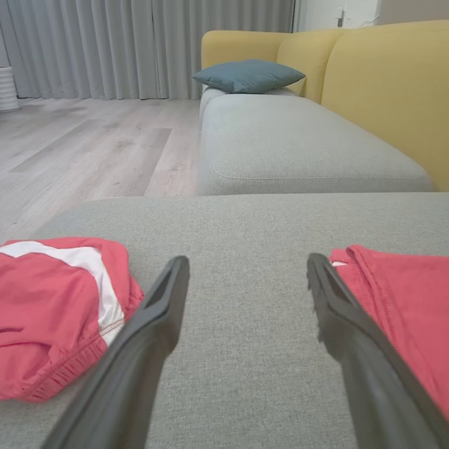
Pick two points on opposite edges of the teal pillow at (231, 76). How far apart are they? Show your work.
Physical span ≈ 64.7 cm
Edge pixels: (193, 76), (304, 76)
Apparent span = 304 − 193 = 111 px
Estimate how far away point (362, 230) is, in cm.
38.9
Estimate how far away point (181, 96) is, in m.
3.51
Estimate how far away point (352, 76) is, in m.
1.24
